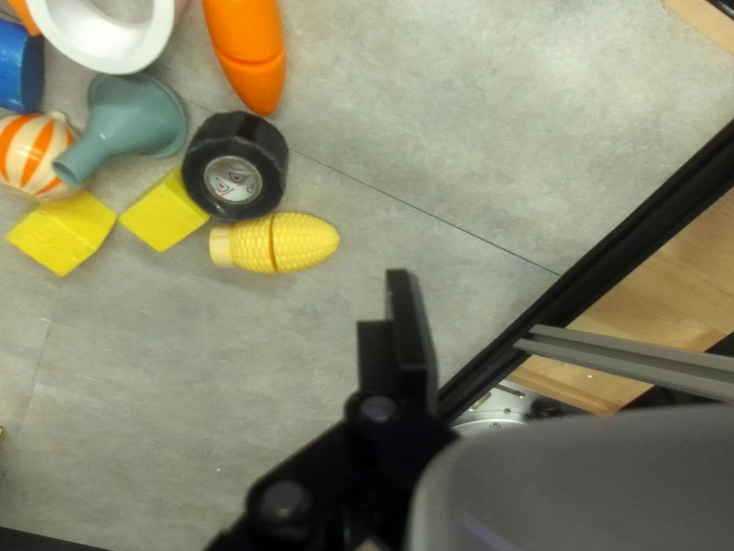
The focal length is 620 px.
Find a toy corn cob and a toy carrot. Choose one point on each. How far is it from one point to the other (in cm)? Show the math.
Toy corn cob: pixel (278, 243), depth ≈ 36.7 cm
Toy carrot: pixel (245, 39), depth ≈ 28.3 cm
Offset across the image ≈ 8.9 cm
Depth offset = 36.7 - 28.3 = 8.4 cm
Distance = √(offset across the image² + depth offset²) = √(8.9² + 8.4²) = 12.2 cm
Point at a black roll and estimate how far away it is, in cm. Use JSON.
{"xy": [234, 167], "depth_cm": 33.2}
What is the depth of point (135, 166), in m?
0.37
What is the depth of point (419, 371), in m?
0.11
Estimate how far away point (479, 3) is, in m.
0.30
